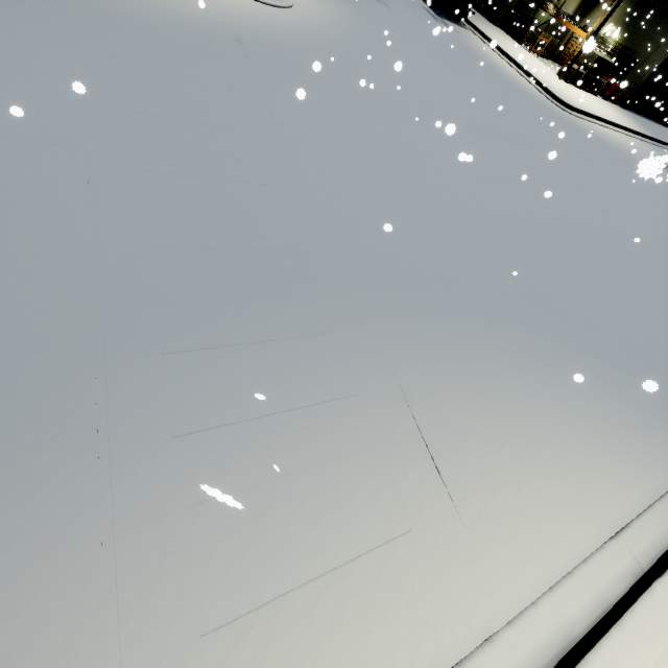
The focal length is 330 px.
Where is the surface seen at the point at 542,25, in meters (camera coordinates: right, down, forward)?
(16.49, -24.43, 26.45)

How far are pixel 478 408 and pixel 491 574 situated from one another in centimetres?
176

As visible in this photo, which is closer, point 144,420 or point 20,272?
point 144,420

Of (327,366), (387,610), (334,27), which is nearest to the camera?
(387,610)

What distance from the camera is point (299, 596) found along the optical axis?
2.58 meters

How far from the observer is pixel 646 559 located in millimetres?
3844

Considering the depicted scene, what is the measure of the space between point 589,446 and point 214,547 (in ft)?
16.1

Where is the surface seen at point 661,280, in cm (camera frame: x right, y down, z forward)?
(898, -147, 916)

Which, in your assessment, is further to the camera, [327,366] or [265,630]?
[327,366]

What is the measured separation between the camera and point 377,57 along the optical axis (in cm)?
1099

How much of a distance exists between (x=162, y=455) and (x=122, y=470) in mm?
285

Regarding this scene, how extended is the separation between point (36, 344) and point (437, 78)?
1476 centimetres

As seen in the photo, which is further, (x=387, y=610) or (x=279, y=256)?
(x=279, y=256)

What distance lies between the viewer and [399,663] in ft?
8.50

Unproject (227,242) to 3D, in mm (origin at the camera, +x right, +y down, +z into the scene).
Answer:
(-1375, -1174, 4293)

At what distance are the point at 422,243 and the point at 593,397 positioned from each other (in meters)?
3.68

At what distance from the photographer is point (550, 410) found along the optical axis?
15.5 feet

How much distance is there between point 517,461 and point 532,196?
26.4ft

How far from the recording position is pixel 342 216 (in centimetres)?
551

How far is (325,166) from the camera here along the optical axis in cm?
617

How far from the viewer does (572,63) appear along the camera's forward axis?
20.8m

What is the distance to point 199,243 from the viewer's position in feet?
13.5

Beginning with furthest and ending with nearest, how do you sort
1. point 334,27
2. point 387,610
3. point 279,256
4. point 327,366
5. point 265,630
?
1. point 334,27
2. point 279,256
3. point 327,366
4. point 387,610
5. point 265,630
